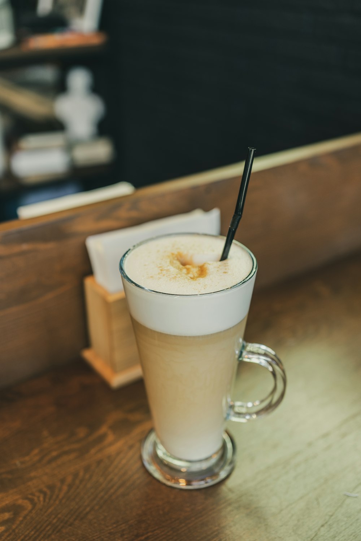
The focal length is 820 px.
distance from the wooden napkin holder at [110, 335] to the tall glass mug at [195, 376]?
0.121 metres
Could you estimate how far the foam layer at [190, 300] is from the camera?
0.467 metres
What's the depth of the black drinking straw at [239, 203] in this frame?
0.486 metres
